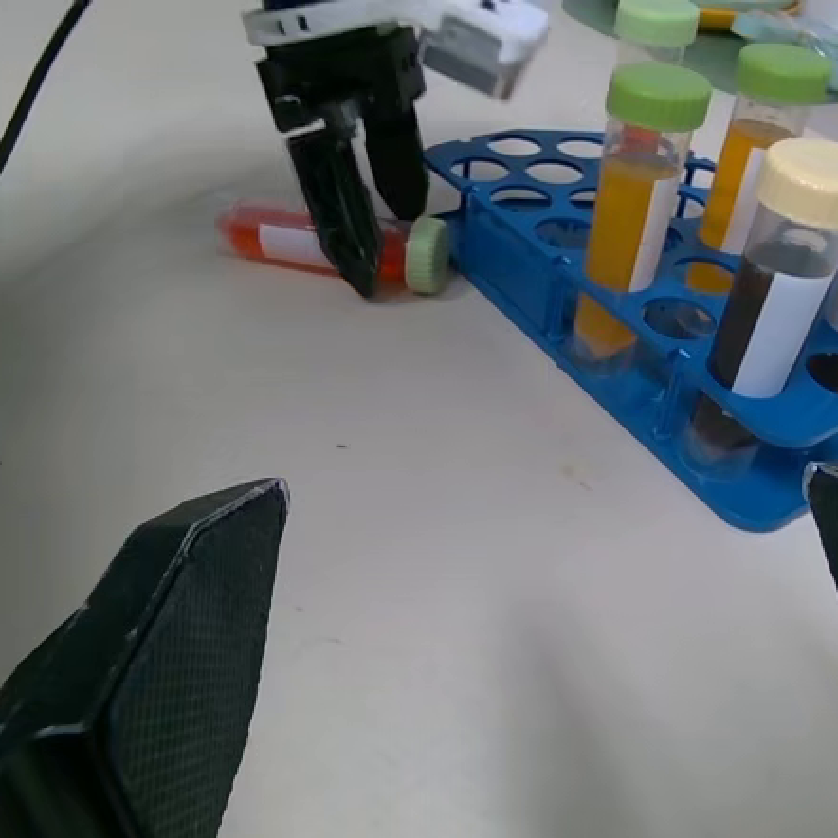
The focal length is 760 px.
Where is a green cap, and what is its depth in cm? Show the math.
Pixel: (653, 95)
Endpoints: (611, 84), (705, 108)
Apparent size = √((705 − 611)² + (108 − 84)²) = 97 px
Real size ≈ 3.2 cm
Depth = focal length × real size ÷ apparent size = 760 × 3.2 ÷ 97 = 25.1 cm
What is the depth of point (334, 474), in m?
0.27
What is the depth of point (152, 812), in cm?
6.2
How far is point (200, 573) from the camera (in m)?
0.07
